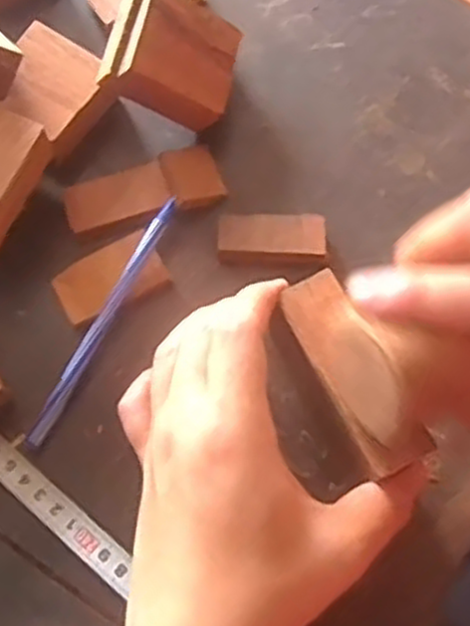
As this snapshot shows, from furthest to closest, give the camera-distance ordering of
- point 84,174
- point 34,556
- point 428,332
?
point 84,174, point 34,556, point 428,332

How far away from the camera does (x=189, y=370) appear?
1.060 ft

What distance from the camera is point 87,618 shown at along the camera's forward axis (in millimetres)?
349

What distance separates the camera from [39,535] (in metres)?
0.353

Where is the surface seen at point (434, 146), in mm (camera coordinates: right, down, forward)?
(106, -90, 427)

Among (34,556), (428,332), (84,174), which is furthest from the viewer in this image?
(84,174)

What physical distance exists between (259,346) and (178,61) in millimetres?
162

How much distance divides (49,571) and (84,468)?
0.155 feet

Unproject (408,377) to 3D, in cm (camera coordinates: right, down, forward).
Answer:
(5.8, 2.1, 28.0)

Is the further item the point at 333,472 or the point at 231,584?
the point at 333,472

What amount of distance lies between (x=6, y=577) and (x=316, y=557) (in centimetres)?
14.4

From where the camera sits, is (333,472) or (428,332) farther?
(333,472)

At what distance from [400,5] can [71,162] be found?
21.2 centimetres

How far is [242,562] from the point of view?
29.0cm

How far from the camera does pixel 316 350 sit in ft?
1.088

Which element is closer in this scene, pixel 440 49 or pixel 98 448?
pixel 98 448

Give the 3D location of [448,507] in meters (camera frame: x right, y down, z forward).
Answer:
(0.094, 0.086, 0.374)

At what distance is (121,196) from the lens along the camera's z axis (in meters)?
0.394

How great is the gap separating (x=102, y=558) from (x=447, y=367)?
0.580ft

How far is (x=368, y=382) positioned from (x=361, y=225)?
0.431ft

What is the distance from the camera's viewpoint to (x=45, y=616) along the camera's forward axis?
1.142ft

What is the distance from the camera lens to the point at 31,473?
1.192ft

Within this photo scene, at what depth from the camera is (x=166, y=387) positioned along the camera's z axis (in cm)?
33.0
